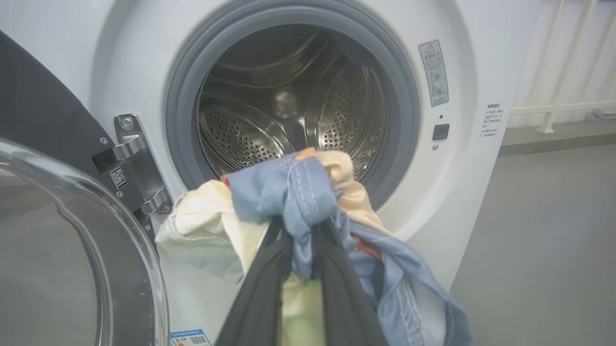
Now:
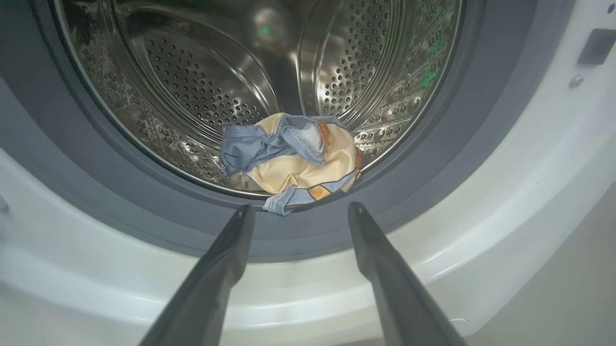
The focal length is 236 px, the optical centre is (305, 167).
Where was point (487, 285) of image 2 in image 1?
[426, 257]
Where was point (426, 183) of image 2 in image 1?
[372, 191]
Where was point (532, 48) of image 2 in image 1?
[403, 131]
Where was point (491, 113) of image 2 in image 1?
[394, 157]
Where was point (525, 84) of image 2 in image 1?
[405, 144]
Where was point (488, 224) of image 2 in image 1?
[413, 214]
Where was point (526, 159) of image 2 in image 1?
[422, 178]
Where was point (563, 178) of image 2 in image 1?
[444, 187]
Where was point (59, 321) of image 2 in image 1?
[188, 264]
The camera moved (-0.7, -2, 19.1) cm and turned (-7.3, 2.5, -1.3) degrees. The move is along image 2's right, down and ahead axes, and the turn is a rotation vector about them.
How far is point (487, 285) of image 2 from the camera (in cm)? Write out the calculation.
In image 1: (426, 257)
Lens distortion: too large to triangulate
Estimated depth ≈ 25.2 cm
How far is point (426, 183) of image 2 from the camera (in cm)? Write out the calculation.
In image 1: (372, 191)
Lens distortion: small
Without the rotation = (372, 191) rotated by (7.3, -2.5, 1.3) degrees = (360, 162)
Shift in x = 360 - 426 = -66 px
Pixels from centre = 360 - 305 = 55 px
Depth = (focal length · move right - pixels from centre · move ahead) / shift = (236 · (-0.7) - 55 · 19.1) / (-66) = (-165.2 - 1050.5) / (-66) = -1215.7 / (-66) = 18.4 cm
